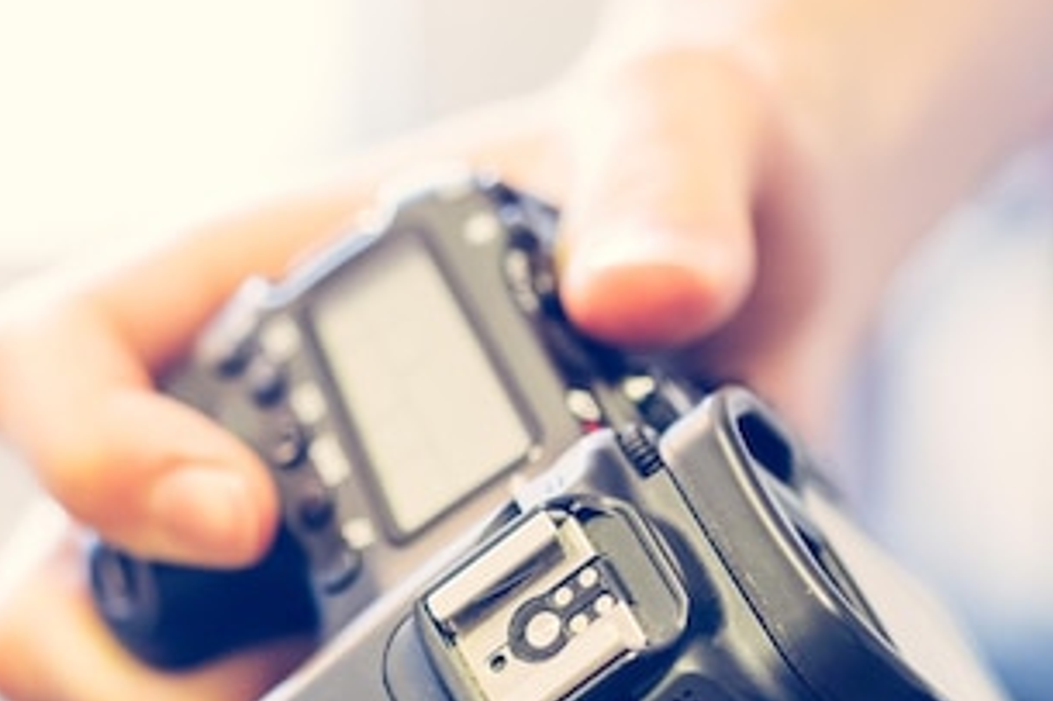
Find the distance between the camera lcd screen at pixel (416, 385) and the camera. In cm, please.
42.5
